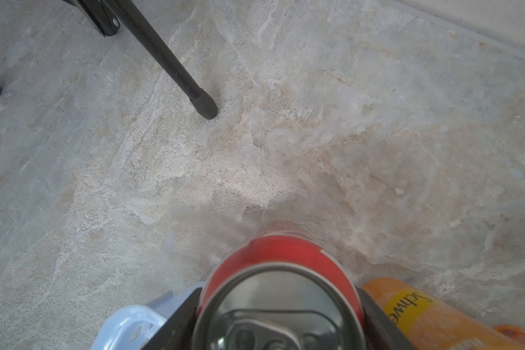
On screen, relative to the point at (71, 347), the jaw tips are higher.
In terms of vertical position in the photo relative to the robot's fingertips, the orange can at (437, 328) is further down.
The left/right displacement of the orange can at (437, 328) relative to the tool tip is 8.1 centimeters to the right.
